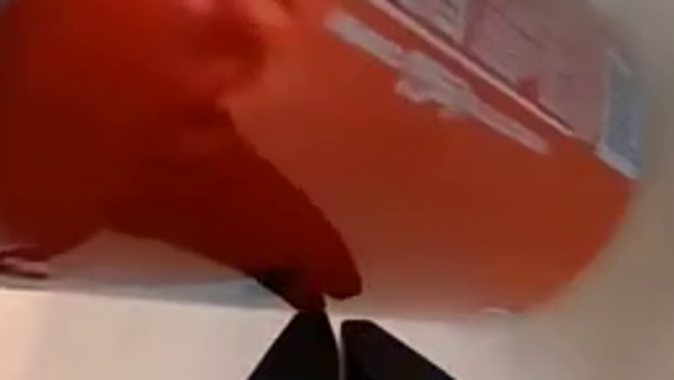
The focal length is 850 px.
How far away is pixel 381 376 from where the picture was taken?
0.085 metres

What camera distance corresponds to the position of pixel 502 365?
0.156m

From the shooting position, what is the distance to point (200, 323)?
0.639 ft

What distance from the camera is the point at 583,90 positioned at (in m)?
0.126

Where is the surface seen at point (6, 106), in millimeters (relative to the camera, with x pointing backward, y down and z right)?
(-68, -7, -27)

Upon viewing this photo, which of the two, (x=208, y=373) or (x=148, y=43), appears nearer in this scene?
(x=148, y=43)

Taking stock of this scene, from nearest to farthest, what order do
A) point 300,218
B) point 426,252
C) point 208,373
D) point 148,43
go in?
point 148,43 < point 300,218 < point 426,252 < point 208,373

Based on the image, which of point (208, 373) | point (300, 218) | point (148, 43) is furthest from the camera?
point (208, 373)

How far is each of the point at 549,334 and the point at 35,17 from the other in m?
0.113

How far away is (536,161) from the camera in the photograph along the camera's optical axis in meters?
0.119

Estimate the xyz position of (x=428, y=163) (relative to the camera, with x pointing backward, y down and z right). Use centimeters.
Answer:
(-10.0, -0.3, 1.0)

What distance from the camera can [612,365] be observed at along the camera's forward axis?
0.478 ft

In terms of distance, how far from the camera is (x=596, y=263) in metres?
0.149

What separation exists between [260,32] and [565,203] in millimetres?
71

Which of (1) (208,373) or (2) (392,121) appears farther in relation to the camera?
(1) (208,373)

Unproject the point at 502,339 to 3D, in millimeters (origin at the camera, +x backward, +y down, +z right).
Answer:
(-156, 27, 30)

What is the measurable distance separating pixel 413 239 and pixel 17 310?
0.230 meters

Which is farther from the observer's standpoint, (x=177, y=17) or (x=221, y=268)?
(x=221, y=268)

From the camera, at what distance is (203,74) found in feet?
0.239

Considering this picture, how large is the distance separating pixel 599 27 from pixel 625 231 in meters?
0.035

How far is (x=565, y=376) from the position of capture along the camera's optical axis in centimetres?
14.9

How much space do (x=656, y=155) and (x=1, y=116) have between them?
114 mm

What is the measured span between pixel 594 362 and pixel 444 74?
0.074 m
